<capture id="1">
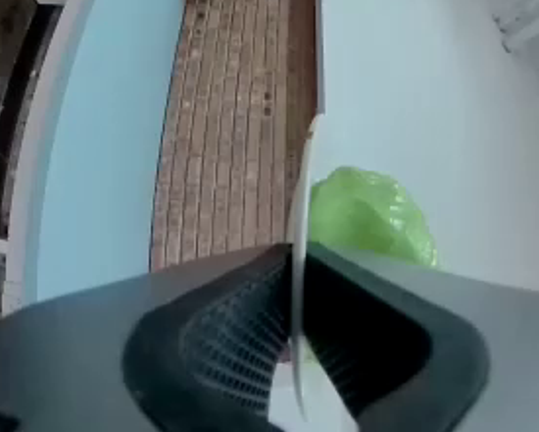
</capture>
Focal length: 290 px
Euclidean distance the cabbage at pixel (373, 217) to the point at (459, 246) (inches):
54.8
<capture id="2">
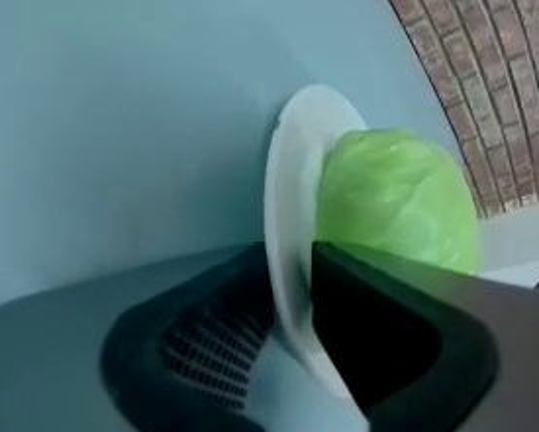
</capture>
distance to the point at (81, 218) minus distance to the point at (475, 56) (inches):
-15.3
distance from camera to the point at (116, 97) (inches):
3.2
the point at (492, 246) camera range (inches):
30.9
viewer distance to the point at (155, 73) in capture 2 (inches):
3.6
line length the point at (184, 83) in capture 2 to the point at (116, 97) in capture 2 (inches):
1.1
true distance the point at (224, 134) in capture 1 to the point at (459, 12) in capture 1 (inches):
62.0
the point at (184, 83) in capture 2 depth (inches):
4.0
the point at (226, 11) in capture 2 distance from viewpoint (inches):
4.7
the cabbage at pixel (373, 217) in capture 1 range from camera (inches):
4.8
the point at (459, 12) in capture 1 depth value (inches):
49.4
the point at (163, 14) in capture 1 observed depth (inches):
31.3
